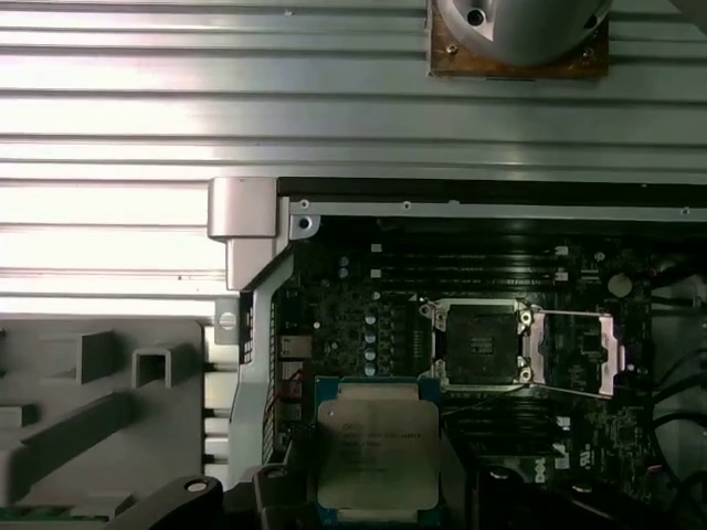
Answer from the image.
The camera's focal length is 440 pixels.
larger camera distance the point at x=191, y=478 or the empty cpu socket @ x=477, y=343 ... empty cpu socket @ x=477, y=343
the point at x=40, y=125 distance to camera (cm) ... 39
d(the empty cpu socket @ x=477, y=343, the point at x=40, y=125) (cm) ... 43
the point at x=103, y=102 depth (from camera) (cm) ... 39
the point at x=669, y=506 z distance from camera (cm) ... 36
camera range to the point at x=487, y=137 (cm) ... 39
